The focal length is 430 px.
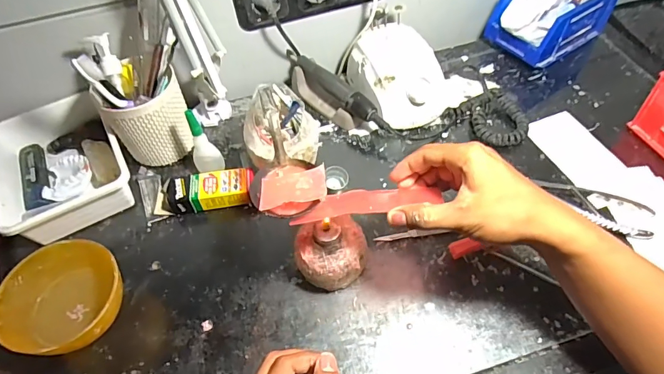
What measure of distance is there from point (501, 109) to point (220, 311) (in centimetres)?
44.2

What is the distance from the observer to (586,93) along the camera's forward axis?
23.72 inches

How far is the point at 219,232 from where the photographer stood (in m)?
0.505

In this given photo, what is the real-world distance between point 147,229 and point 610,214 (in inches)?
21.28

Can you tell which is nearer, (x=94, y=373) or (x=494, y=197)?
(x=494, y=197)

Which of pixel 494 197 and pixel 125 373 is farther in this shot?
pixel 125 373

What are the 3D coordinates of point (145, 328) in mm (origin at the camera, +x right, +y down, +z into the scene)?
(-193, 146, 440)

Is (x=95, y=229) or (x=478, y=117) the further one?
(x=478, y=117)

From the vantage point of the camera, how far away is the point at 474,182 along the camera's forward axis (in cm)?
35.6

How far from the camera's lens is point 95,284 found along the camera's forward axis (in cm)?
44.2

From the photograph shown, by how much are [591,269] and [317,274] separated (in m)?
0.236

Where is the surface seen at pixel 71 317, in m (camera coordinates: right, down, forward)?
(-0.261, 0.131, 0.426)

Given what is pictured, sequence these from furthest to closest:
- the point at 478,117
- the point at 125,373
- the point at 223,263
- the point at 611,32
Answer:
the point at 611,32 → the point at 478,117 → the point at 223,263 → the point at 125,373

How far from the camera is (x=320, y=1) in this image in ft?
1.901

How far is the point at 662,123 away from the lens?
1.694 feet

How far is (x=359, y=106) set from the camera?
0.553 metres

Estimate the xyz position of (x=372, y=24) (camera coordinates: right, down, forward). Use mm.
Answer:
(56, -226, 590)

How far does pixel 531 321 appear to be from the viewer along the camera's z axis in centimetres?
42.3

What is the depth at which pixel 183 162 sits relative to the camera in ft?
1.845

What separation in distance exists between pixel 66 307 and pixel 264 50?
0.403 m

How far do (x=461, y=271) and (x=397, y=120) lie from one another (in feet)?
0.698

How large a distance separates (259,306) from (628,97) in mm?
566

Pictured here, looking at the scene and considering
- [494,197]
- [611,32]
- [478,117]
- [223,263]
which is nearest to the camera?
[494,197]
